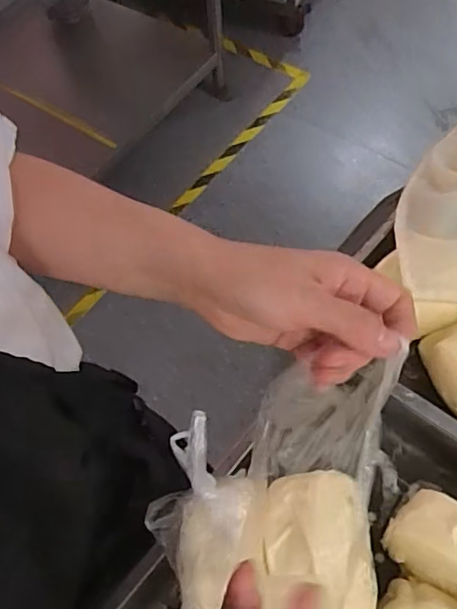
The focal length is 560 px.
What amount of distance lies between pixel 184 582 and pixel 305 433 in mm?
146

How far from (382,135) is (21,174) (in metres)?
1.884

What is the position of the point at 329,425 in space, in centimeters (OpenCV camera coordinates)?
(7.9, 9.8, 44.9)

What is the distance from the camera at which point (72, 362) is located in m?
0.429

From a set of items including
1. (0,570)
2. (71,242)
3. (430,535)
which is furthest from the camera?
(430,535)

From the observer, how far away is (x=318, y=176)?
2.062 m

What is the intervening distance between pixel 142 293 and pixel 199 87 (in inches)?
81.98

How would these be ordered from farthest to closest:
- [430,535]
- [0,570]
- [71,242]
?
1. [430,535]
2. [71,242]
3. [0,570]

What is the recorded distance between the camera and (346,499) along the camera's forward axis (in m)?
0.435

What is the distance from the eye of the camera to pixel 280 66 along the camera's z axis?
224.7cm

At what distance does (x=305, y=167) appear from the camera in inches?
81.69

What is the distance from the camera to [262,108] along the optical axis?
7.185ft

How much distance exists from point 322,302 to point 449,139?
1.469 feet

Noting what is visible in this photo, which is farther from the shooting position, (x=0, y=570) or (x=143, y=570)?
(x=143, y=570)

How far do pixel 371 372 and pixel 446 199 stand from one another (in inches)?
11.29

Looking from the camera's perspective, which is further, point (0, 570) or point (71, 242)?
point (71, 242)

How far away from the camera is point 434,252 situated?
1.863 feet

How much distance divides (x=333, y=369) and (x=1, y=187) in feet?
0.782

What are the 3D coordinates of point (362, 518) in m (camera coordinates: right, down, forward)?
(0.101, 0.164, 0.430)

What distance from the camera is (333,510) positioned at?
1.403 feet

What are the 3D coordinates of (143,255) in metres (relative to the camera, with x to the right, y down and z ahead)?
(-0.057, -0.032, 0.365)

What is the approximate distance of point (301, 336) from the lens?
376mm
